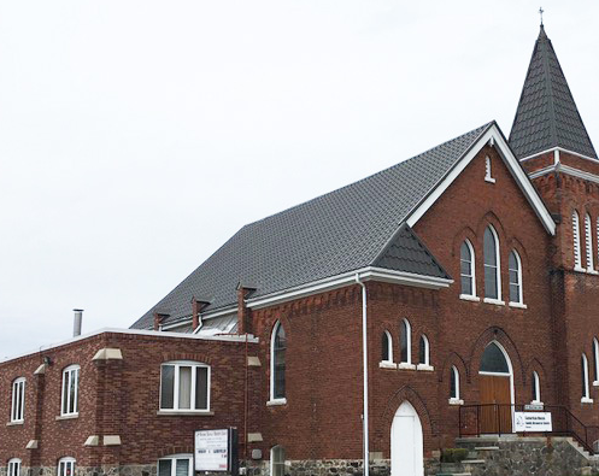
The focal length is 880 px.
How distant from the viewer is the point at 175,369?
2853cm

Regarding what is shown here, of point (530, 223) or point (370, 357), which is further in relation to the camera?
point (530, 223)

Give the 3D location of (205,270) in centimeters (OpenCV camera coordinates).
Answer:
(-448, 155, 4202)

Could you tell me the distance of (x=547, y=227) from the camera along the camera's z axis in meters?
32.5

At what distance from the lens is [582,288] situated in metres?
32.4

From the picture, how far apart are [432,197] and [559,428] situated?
9495mm

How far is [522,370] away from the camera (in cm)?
3038

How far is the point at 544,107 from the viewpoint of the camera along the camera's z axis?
34979 mm

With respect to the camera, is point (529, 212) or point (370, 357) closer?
point (370, 357)

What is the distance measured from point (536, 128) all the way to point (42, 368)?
67.9 ft

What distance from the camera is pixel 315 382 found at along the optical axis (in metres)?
27.7

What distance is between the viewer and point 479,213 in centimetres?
3049

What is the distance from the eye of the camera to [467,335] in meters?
28.9

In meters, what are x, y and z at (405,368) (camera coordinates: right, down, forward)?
(3.15, 3.87, 26.27)

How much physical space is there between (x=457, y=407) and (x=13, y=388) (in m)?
17.4

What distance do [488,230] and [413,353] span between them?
6.50 meters

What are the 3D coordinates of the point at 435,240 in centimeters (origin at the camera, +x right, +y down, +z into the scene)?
(448, 8, 2905)

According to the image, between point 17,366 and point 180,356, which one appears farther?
point 17,366

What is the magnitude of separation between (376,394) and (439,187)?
7.51m

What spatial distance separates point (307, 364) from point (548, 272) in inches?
402

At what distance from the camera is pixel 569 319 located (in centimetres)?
3154
